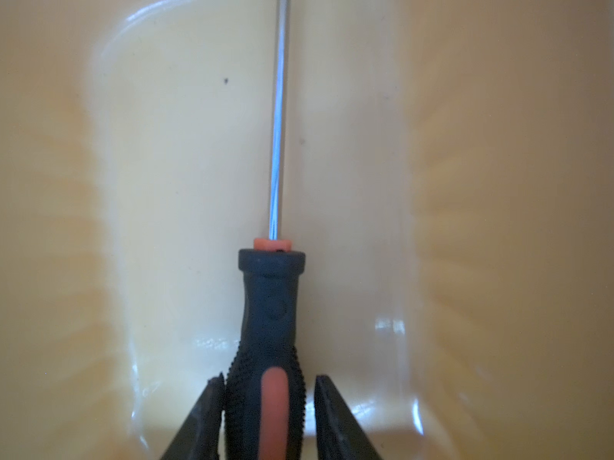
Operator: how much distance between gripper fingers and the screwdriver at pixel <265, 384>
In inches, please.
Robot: 0.7
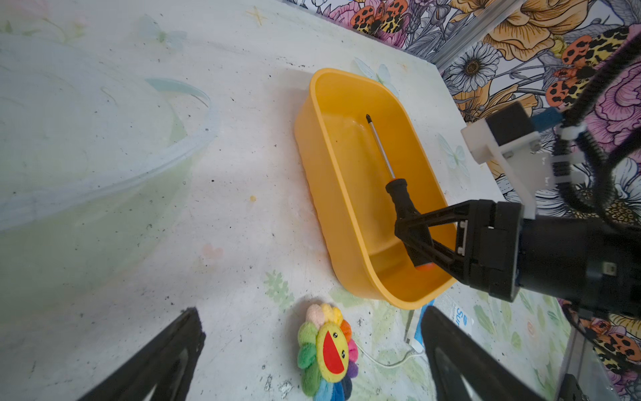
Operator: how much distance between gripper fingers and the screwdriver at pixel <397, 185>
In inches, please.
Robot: 8.2
